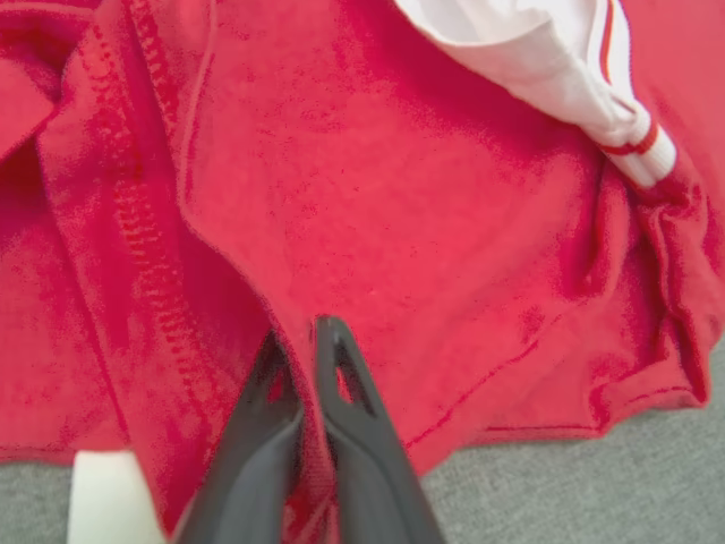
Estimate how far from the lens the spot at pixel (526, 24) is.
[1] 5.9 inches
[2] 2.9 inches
1
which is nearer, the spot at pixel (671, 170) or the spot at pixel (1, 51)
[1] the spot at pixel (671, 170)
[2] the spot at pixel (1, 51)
2
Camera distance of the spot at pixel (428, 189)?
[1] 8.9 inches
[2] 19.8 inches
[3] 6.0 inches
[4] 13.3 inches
3
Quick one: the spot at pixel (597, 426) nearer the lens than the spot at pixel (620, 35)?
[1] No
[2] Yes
2
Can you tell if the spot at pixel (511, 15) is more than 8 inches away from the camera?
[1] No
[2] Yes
1
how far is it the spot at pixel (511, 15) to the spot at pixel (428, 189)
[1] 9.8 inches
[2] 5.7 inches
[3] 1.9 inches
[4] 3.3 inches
3
